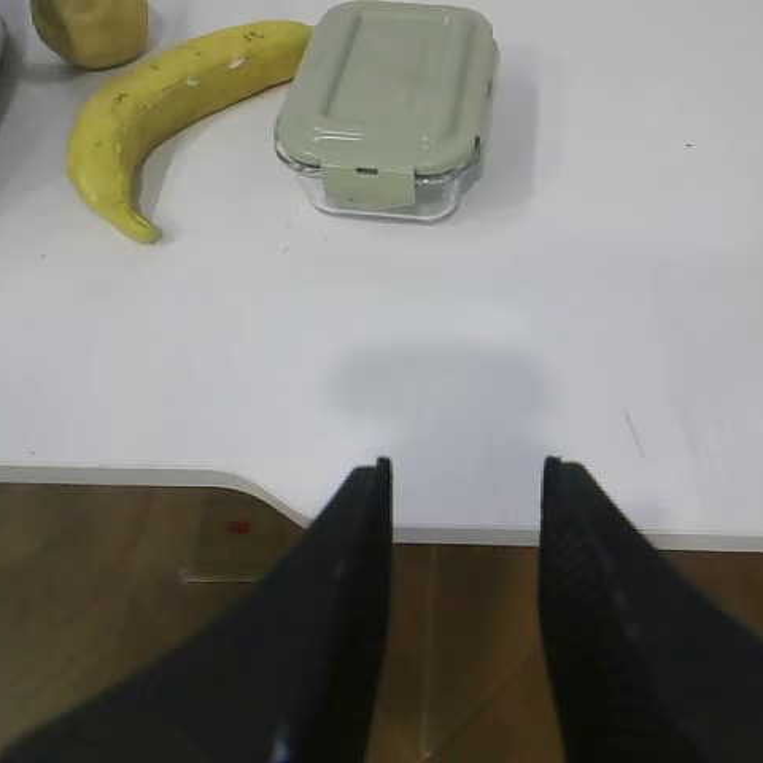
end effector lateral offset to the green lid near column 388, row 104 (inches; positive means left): 1.3
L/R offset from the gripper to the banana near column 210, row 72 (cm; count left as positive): 14.0
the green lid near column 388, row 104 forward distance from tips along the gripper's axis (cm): 31.6
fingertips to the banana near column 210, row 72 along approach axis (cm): 39.0
